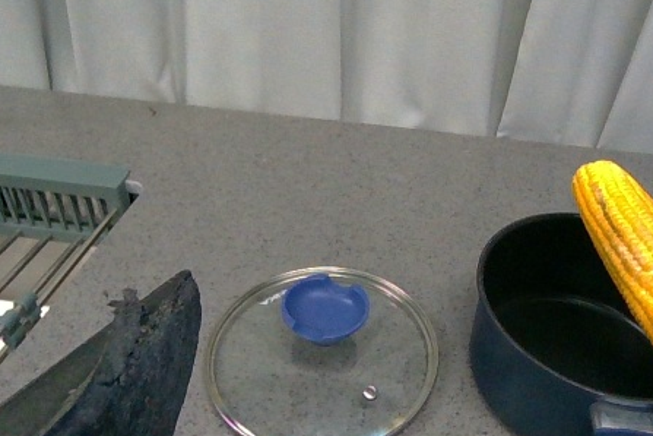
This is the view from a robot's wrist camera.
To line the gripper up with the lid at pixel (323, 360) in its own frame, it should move 5.5 cm to the left and 25.6 cm down.
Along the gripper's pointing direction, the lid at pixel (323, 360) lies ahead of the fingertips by 22.7 cm.
